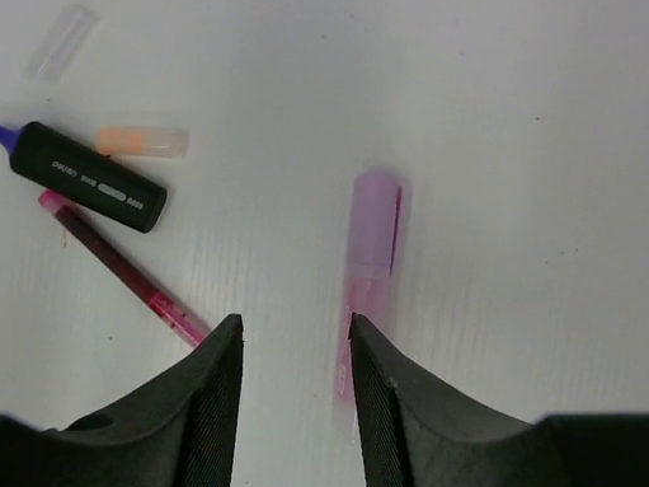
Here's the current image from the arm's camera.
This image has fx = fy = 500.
Input: Which way, left or right in the image, would the light purple plastic cap at <377, 190> be shoved if the pink-red pen at <189, 327> were pushed straight into it? Return JSON.
Output: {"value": "right"}
Input: A bar sliding in from the left side of the image would reach which one last, the light purple plastic cap at <377, 190> or the pale translucent cap at <167, 143>? Return JSON.
Output: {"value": "the light purple plastic cap"}
Input: Working up from the photo's lower edge, would the pale translucent cap at <167, 143> be met later than the pink-red pen at <189, 327>? Return JSON.
Output: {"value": "yes"}
